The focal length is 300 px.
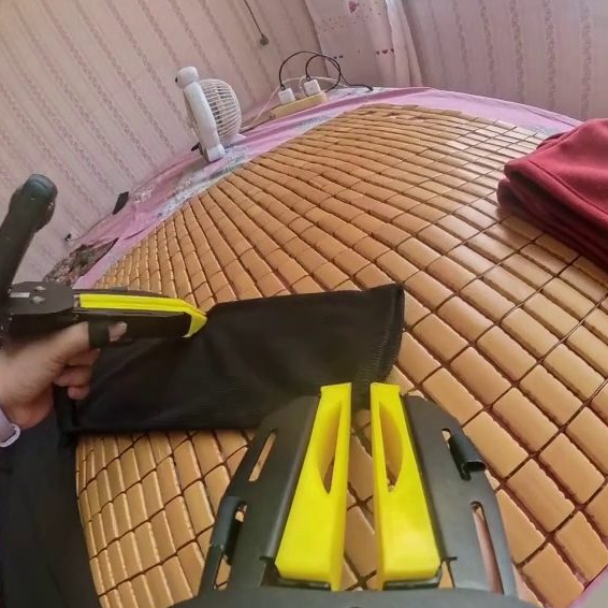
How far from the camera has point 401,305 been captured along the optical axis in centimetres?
20.9

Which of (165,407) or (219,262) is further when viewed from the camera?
(219,262)

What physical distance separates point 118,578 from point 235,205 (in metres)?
0.507

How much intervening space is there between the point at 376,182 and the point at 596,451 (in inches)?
14.08

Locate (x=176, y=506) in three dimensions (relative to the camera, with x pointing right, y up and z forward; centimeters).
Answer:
(-10.4, -14.3, 18.3)

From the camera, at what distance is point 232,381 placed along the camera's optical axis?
227 millimetres

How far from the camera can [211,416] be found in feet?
0.706

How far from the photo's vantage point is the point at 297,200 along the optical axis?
41.0 centimetres

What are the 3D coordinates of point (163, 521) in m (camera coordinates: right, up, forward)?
(-0.117, -0.155, 0.179)

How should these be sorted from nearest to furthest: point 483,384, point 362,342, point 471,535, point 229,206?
point 471,535 → point 483,384 → point 362,342 → point 229,206

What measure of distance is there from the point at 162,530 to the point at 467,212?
382 mm

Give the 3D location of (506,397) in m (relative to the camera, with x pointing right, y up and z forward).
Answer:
(0.115, -0.048, 0.139)

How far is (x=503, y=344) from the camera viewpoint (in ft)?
0.529

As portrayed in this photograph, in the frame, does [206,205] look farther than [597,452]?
Yes

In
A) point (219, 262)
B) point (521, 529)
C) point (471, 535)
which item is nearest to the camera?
point (471, 535)

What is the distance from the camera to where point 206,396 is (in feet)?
0.750

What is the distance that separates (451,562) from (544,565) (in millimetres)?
110

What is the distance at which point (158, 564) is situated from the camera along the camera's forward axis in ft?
0.514

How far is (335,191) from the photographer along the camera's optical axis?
0.382 meters

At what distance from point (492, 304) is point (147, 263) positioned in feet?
1.753

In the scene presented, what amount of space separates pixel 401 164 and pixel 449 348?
0.976 feet

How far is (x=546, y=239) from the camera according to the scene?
8.04 inches

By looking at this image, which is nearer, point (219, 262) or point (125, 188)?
point (219, 262)
